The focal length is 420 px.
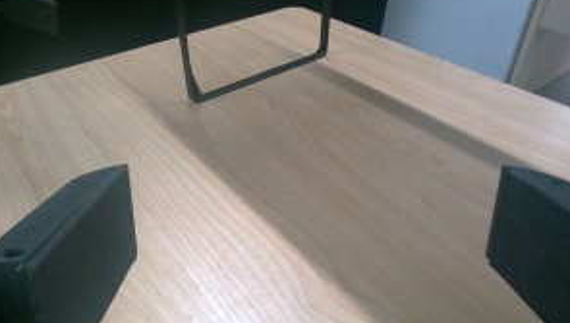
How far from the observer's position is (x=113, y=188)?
8.4 cm

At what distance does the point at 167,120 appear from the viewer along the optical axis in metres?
0.523

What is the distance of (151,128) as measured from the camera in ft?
1.658

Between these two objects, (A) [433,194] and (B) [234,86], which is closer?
(A) [433,194]

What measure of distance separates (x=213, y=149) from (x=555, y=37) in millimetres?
1721

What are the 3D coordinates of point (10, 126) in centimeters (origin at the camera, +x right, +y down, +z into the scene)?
(-33.6, -4.3, 50.2)

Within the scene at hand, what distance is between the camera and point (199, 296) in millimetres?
318

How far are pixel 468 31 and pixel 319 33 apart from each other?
115.2 centimetres

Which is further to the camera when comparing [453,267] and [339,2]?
[339,2]

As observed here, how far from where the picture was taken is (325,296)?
32.1 centimetres

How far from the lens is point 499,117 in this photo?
0.539m

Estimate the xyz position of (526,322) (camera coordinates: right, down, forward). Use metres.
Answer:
(0.173, 0.115, 0.306)

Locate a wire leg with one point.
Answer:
[252, 78]

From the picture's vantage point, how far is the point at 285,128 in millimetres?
512

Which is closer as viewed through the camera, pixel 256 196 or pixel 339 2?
pixel 256 196

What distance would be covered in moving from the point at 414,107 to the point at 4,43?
67.5 cm

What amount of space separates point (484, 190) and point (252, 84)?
33.9 cm

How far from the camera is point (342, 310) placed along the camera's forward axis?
0.312 m
